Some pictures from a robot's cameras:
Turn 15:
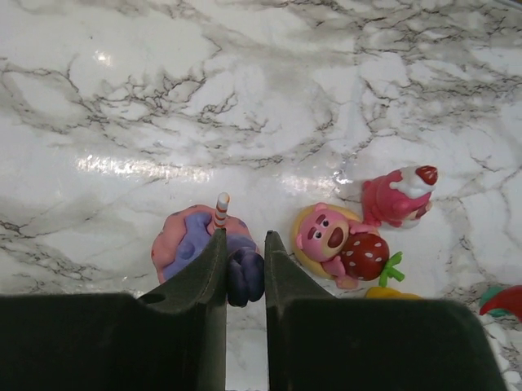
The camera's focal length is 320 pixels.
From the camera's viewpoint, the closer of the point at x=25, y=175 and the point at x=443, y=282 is the point at x=25, y=175.
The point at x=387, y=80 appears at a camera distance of 26.2 centimeters.
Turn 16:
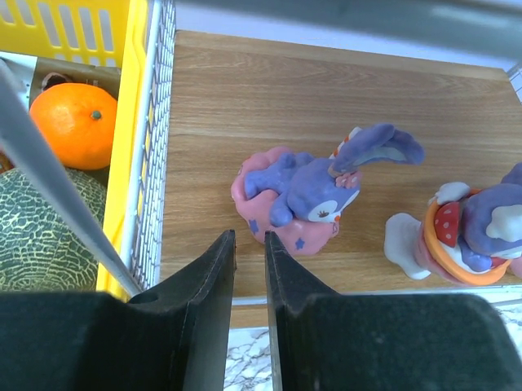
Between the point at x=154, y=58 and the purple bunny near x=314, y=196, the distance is 8.6 centimeters.
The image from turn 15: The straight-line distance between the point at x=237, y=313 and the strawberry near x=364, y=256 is 10.1 centimeters.
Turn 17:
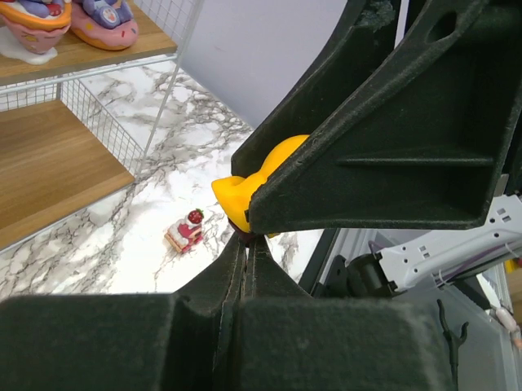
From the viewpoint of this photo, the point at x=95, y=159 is 49.5 centimeters away.
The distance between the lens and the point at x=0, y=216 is 38.8 centimeters.
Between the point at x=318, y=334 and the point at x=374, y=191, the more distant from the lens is the point at x=374, y=191.
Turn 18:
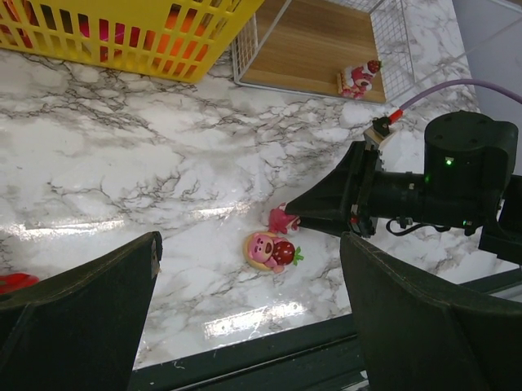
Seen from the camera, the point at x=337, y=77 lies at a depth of 55.5 centimeters.
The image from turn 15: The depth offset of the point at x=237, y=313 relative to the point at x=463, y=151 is -3.7 centimeters.
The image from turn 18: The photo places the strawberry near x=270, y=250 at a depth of 41.4 centimeters.
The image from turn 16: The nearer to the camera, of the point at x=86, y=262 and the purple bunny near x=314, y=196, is the purple bunny near x=314, y=196.
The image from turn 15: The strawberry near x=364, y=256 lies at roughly 19.5 centimeters from the camera.
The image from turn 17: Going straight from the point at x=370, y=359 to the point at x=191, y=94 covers 75.8 centimeters.
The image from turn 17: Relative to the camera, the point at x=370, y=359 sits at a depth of 3.0 centimeters.
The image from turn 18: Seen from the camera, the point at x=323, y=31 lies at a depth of 56.4 centimeters.
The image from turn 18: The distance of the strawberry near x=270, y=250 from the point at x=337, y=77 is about 33.6 centimeters.
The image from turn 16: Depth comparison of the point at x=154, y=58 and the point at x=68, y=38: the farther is the point at x=68, y=38.
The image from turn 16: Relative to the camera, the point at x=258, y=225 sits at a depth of 15.7 centimeters.
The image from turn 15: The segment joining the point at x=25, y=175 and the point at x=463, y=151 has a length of 33.8 centimeters.
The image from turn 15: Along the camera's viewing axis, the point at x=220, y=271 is 10.1 centimeters out.
